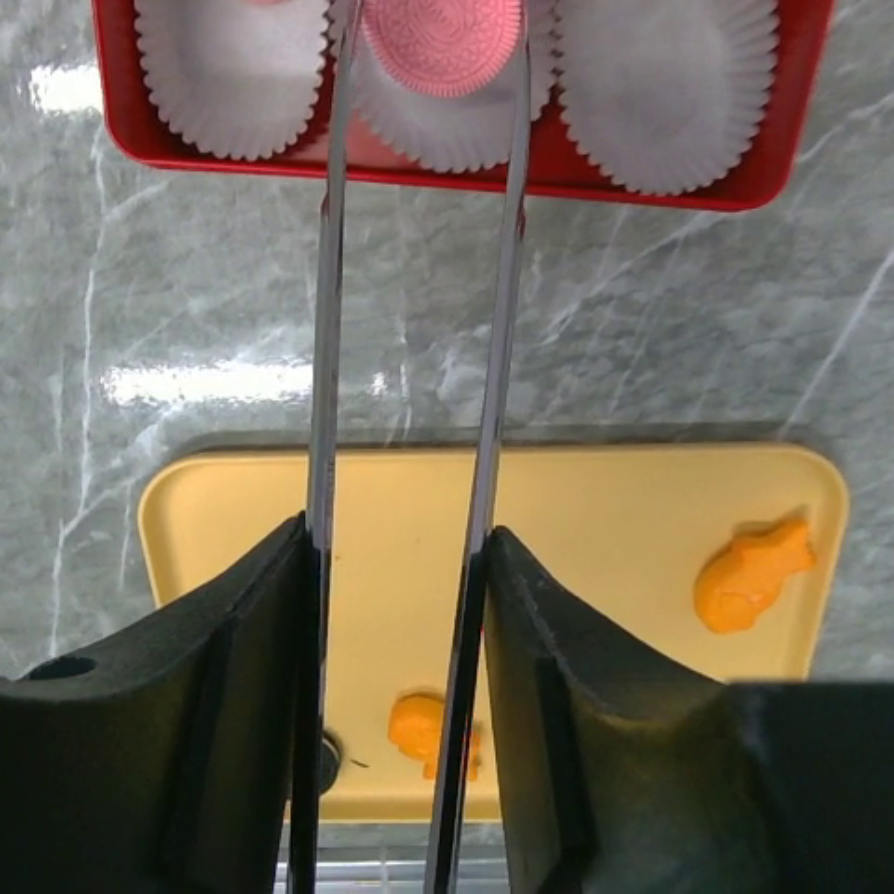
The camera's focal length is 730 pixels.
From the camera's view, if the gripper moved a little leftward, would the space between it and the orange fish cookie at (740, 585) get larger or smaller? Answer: larger
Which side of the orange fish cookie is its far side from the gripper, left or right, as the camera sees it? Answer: right
